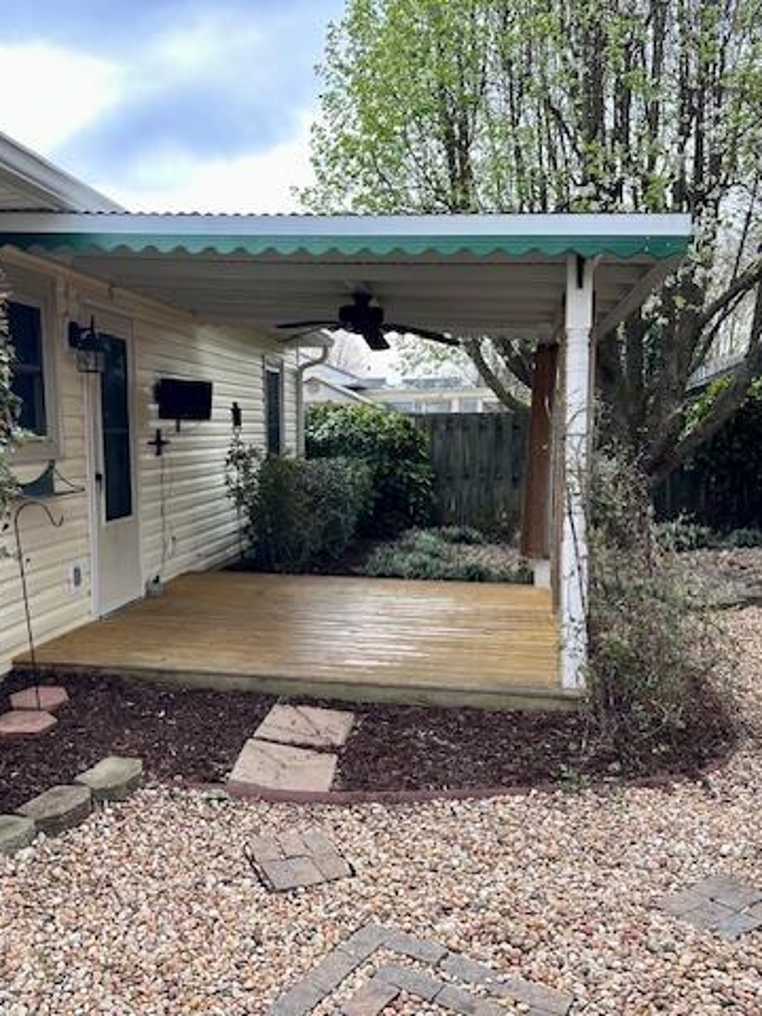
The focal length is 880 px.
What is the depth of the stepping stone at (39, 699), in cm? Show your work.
Opposite edges: (9, 696), (69, 699)
Real size: about 30.0 cm
Size in the image = sqrt((69 - 9)^2 + (699 - 696)^2) = 60 px
Distance from the camera = focal length * real size / size in the image = 880 * 30.0 / 60 = 440.0 cm
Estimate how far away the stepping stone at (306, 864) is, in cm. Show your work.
Opposite edges: (252, 867), (340, 852)
Real size: about 30.5 cm
Size in the image = sqrt((340 - 252)^2 + (867 - 852)^2) = 89 px
Distance from the camera = focal length * real size / size in the image = 880 * 30.5 / 89 = 301.6 cm
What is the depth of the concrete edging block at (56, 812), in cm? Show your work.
Opposite edges: (29, 819), (89, 789)
Real size: about 24.4 cm
Size in the image = sqrt((89 - 29)^2 + (819 - 789)^2) = 67 px
Distance from the camera = focal length * real size / size in the image = 880 * 24.4 / 67 = 320.5 cm
